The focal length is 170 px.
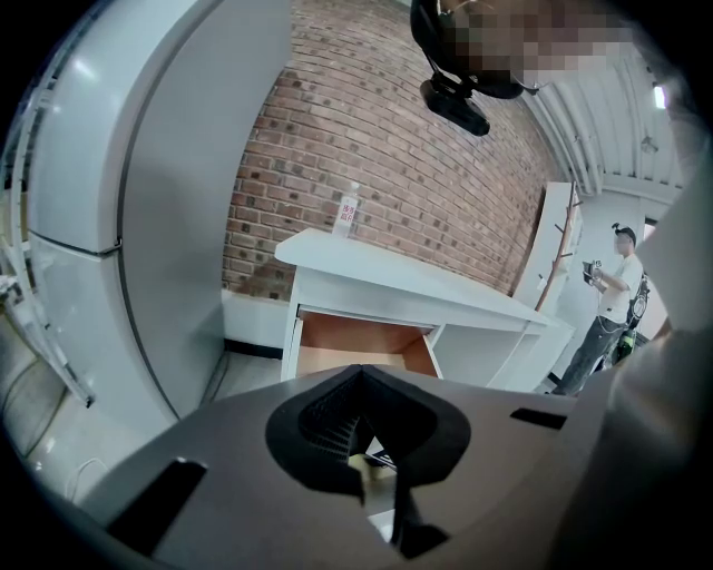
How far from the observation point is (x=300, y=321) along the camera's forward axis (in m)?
0.286

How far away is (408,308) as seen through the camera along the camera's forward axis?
30.2cm

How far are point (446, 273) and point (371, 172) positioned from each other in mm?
593

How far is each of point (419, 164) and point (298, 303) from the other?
87.0 centimetres

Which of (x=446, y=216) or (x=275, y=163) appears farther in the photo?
(x=446, y=216)

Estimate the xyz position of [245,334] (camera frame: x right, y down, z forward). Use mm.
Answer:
(-586, 260, 774)

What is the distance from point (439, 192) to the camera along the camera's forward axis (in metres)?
0.778

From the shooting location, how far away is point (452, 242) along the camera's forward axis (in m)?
0.913

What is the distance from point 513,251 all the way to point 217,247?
1927mm

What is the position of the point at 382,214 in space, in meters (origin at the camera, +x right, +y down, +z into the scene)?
(0.123, -0.340, 0.762)

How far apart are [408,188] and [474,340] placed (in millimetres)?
720

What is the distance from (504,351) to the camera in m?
0.565

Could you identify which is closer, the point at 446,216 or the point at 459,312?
the point at 459,312

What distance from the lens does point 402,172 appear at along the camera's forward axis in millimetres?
702

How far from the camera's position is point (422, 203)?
2.569ft

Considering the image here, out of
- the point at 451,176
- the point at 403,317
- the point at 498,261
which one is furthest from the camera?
the point at 498,261

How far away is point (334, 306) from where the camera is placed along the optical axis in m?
0.272
